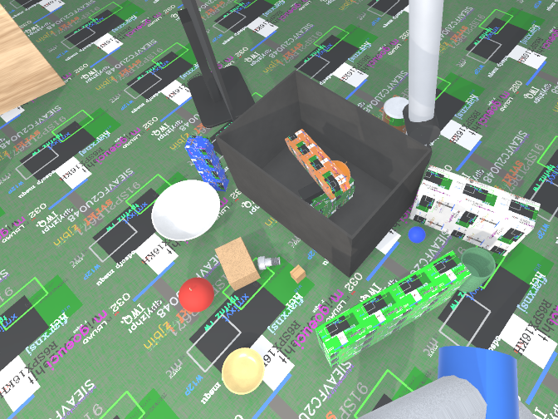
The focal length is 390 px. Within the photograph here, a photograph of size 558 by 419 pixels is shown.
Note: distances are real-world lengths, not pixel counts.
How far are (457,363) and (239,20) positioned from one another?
1.328 m

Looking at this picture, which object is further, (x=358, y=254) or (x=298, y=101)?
(x=298, y=101)

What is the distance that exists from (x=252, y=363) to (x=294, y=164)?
516 mm

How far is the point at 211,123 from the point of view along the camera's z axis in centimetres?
115.7

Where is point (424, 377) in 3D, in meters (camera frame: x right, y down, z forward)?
(0.297, 0.341, 0.766)

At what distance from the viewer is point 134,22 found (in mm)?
1455

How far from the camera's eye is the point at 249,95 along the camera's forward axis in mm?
1192

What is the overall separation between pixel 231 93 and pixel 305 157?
1.598 feet

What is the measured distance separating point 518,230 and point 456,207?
12.9cm

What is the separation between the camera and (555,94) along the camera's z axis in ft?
3.463

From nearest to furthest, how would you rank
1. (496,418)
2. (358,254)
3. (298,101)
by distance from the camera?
1. (496,418)
2. (358,254)
3. (298,101)

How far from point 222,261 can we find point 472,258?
0.562 m

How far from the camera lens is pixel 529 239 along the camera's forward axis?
0.868 meters

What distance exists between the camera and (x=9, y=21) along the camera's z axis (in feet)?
3.692

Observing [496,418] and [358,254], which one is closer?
[496,418]

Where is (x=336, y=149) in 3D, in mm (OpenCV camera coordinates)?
(157, -163, 1037)

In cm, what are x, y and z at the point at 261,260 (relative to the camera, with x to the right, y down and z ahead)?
(-3.9, 11.9, 90.4)

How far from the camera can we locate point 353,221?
950 millimetres

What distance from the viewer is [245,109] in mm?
1167

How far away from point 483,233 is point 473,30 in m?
0.775

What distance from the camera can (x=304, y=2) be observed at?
1394 mm

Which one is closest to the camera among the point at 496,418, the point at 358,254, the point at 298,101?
the point at 496,418

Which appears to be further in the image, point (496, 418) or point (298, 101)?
point (298, 101)
